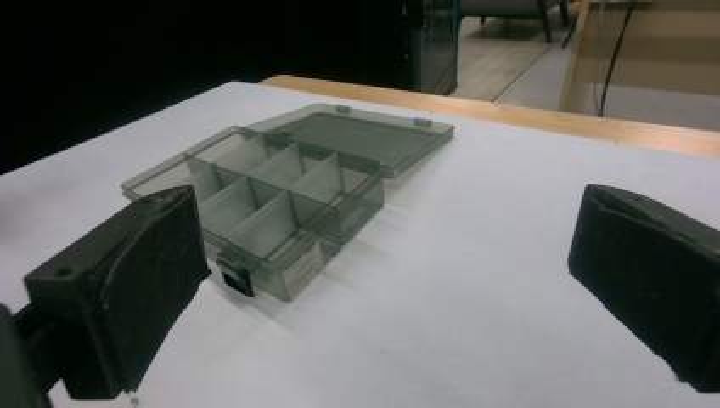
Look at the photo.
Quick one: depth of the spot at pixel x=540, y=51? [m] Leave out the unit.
2.743
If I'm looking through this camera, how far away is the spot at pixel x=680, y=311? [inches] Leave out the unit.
2.5
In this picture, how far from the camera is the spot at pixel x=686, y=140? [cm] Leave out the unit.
37.6
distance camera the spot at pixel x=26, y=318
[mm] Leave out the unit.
54
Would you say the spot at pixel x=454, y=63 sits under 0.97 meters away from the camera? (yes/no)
no
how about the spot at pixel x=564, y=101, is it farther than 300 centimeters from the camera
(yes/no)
no
